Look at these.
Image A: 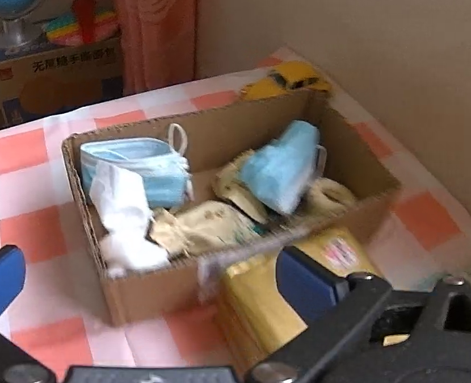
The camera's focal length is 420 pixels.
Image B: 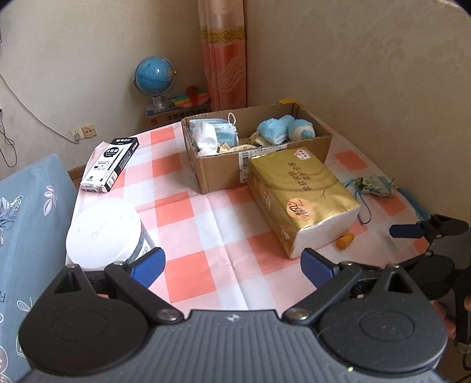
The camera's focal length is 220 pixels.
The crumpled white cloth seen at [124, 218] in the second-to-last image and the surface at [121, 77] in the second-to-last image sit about 841 millimetres from each other.
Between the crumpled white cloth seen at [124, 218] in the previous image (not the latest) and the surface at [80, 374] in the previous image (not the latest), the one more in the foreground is the surface at [80, 374] in the previous image (not the latest).
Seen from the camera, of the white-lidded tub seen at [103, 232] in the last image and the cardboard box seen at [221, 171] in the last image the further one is the cardboard box.
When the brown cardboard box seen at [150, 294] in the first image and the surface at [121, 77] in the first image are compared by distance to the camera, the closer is the brown cardboard box seen at [150, 294] in the first image.
